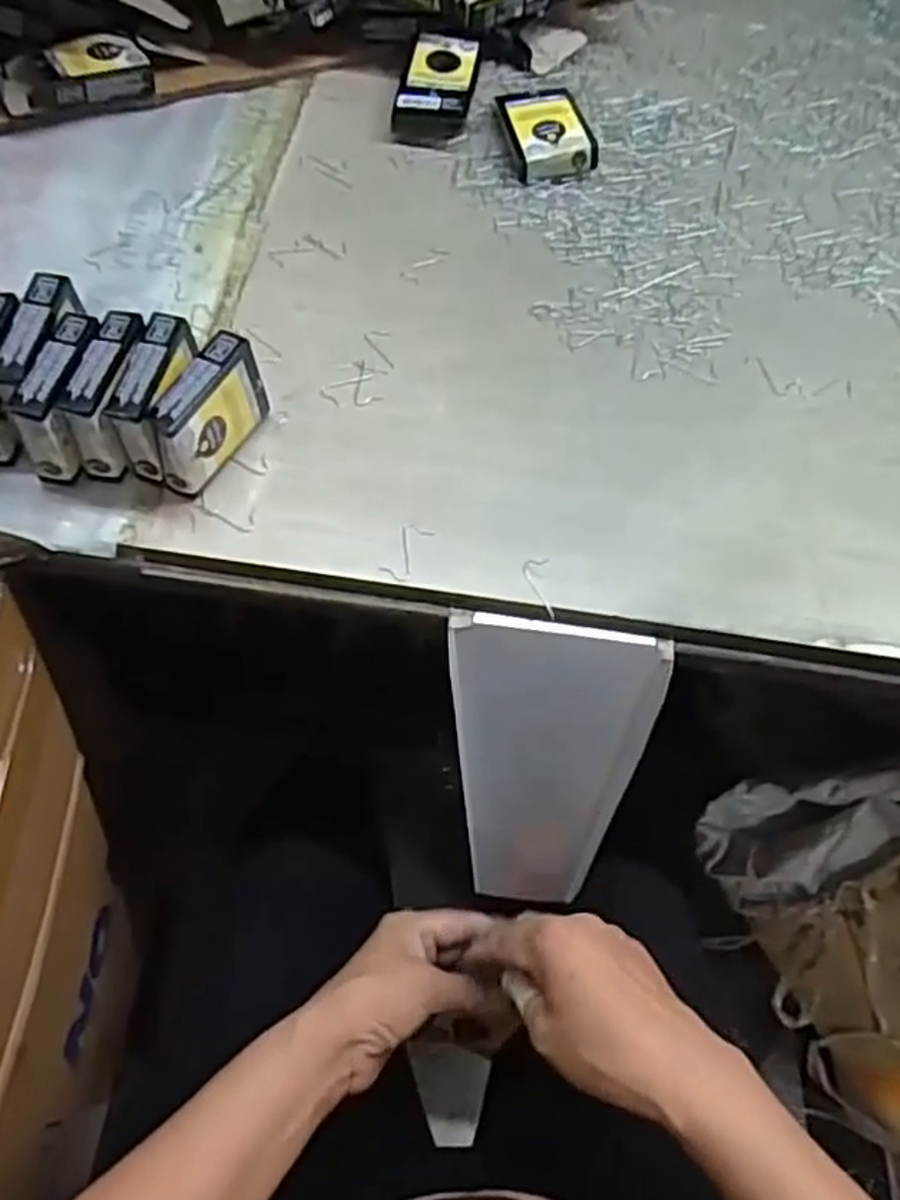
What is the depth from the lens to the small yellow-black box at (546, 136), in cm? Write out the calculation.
Edge pixels: (507, 142), (590, 129)
True size parallel to the image plane ~ 6.0 cm
Apparent size = sqrt((590 - 507)**2 + (142 - 129)**2) = 84 px
Focal length ~ 840 px
Depth = focal length * true size / apparent size = 840 * 6.0 / 84 = 60.0 cm
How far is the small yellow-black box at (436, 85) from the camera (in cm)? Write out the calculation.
Edge pixels: (450, 33), (423, 138)
True size parallel to the image plane ~ 8.0 cm
Apparent size = sqrt((450 - 423)**2 + (138 - 33)**2) = 108 px
Depth = focal length * true size / apparent size = 840 * 8.0 / 108 = 62.2 cm
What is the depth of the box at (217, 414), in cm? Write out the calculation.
Edge pixels: (256, 361), (162, 471)
True size parallel to the image plane ~ 7.7 cm
Apparent size = sqrt((256 - 162)**2 + (471 - 361)**2) = 145 px
Depth = focal length * true size / apparent size = 840 * 7.7 / 145 = 44.6 cm
